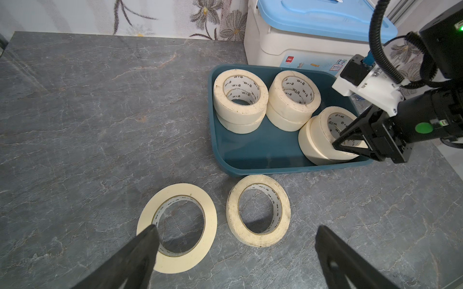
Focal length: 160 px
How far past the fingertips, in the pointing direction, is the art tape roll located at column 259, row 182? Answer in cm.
About 17.4 cm, forward only.

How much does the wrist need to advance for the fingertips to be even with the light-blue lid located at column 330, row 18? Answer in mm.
347 mm in the pointing direction.

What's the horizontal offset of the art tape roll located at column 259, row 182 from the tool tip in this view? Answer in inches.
Close to 1.8 in to the right.

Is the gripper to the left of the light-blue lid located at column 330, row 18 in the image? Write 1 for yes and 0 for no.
1

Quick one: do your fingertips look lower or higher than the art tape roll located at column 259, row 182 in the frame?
In the frame, the fingertips appear lower than the art tape roll located at column 259, row 182.

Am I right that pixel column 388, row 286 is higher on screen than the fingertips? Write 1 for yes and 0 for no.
0.

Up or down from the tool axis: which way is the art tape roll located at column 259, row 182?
The gripper should go down.

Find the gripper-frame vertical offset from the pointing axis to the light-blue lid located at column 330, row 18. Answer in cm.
The gripper should go 15.3 cm up.

